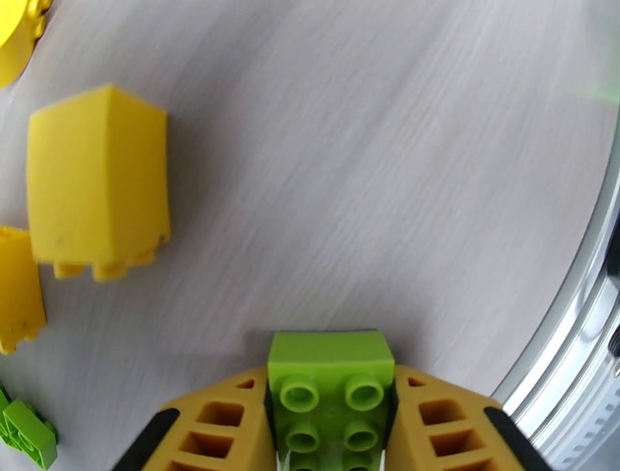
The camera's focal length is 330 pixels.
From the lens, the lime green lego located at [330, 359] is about 0.071 metres away.
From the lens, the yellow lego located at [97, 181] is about 0.052 metres away.
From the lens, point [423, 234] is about 0.088 metres away.
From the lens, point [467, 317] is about 0.091 metres away.
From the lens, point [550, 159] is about 0.088 metres away.
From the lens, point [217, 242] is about 0.085 metres away.
